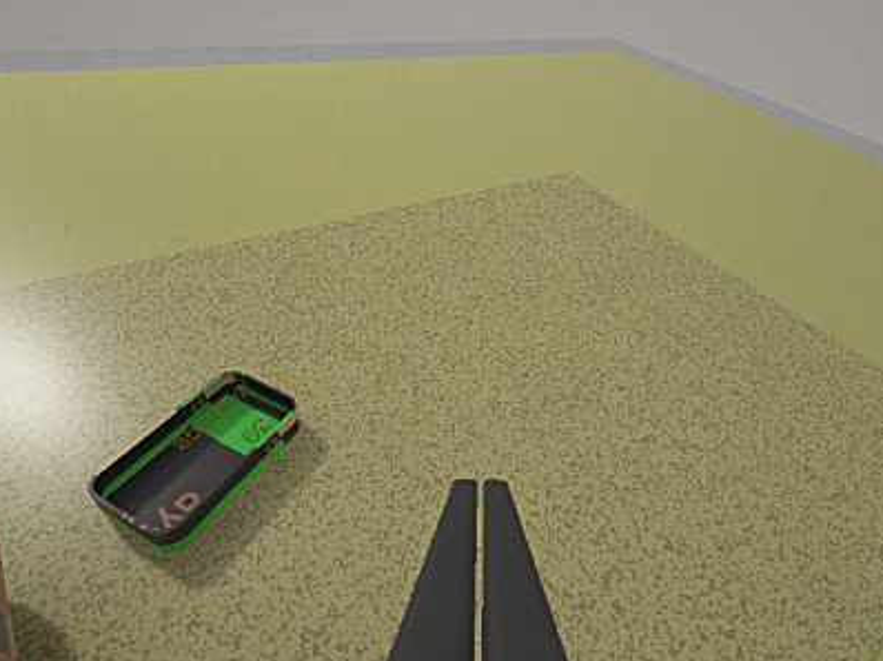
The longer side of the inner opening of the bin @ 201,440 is 2.9 inches.
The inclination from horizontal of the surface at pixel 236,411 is 0°.
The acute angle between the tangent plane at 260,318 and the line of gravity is 90°.
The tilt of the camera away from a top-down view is 48°.
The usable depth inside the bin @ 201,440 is 0.5 inches.
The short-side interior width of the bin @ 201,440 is 1.6 inches.
